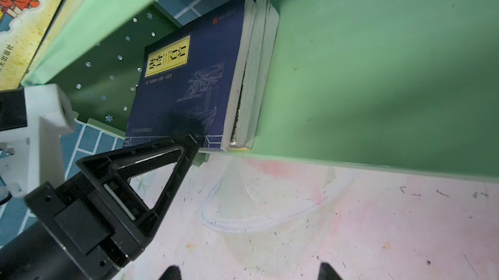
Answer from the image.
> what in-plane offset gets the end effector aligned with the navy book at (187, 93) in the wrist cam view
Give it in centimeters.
left: 5.0 / up: 2.5
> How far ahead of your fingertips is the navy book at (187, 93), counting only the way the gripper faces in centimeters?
15.4
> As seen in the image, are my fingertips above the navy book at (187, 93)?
no
